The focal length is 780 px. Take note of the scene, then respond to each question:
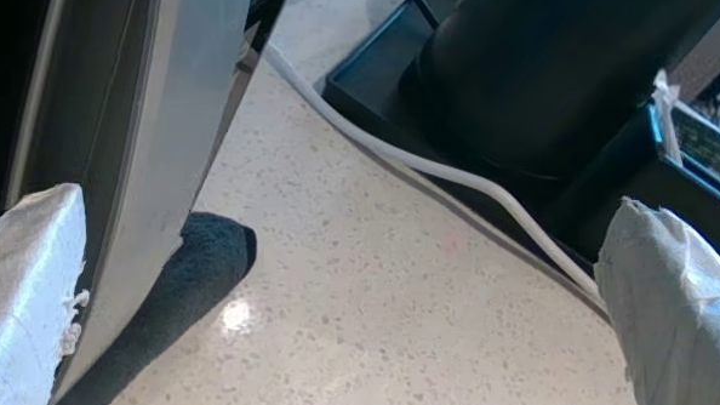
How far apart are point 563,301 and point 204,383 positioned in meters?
0.239

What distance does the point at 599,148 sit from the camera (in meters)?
0.499

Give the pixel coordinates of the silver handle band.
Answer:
(183, 40)

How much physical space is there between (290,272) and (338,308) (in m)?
0.031

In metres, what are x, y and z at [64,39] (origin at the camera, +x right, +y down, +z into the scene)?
(-0.047, -0.026, 0.120)

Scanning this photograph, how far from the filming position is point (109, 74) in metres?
0.122

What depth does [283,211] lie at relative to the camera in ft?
1.405

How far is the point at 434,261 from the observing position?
45.4 cm

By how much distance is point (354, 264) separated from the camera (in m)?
0.425

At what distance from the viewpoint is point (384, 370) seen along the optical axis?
38.3 cm

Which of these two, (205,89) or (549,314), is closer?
(205,89)

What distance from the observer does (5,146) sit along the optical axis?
136mm

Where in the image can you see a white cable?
(447, 174)

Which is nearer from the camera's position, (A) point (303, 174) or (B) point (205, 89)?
(B) point (205, 89)

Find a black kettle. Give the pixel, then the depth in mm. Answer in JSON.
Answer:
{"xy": [581, 4], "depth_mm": 433}

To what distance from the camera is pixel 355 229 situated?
0.443 m

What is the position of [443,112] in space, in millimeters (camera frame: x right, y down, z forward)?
(49, -56, 507)

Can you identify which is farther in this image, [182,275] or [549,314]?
[549,314]

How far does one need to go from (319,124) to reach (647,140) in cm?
18.9

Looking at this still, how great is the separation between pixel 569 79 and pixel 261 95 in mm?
180
